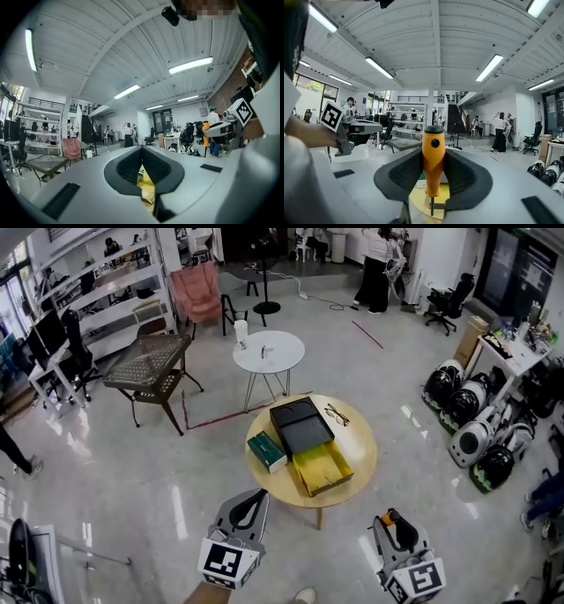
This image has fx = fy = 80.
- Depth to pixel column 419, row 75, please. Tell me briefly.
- About 3.15 m from the camera.
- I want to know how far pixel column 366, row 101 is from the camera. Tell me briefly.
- About 6.35 m from the camera.
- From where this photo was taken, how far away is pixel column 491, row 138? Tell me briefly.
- About 3.14 m.
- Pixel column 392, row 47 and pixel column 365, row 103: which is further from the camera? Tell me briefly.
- Pixel column 365, row 103 is further.
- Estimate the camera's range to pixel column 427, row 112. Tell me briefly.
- It's 3.75 m away.
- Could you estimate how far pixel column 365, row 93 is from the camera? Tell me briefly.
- The depth is 6.18 m.
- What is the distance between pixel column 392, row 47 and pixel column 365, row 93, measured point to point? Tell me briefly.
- 6.07 m or so.
